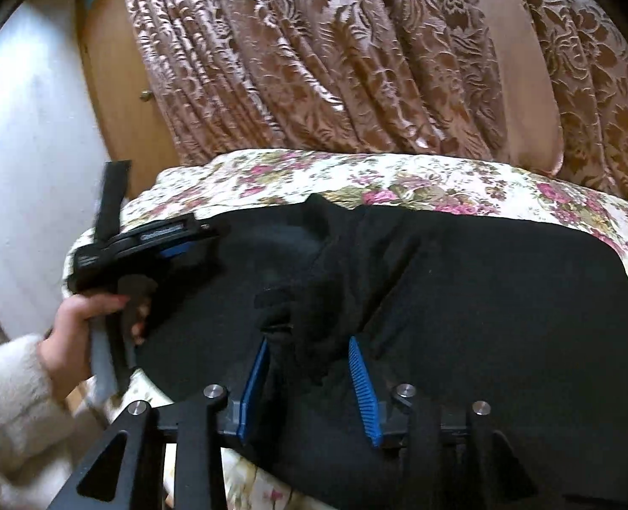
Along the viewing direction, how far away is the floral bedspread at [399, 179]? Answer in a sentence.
In camera coordinates, the floral bedspread at [399, 179] has a depth of 37.1 cm.
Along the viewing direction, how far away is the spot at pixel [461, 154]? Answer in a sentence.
In camera coordinates, the spot at pixel [461, 154] has a depth of 45.4 cm.
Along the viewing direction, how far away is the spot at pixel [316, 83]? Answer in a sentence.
In camera coordinates, the spot at pixel [316, 83] has a depth of 48.8 cm.
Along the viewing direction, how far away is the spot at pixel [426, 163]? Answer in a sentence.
In camera coordinates, the spot at pixel [426, 163] has a depth of 41.6 cm.
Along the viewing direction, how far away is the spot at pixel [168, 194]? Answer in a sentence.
In camera coordinates, the spot at pixel [168, 194] has a depth of 66.8 cm.
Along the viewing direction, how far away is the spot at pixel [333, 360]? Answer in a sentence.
In camera coordinates, the spot at pixel [333, 360] has a depth of 12.8 cm.
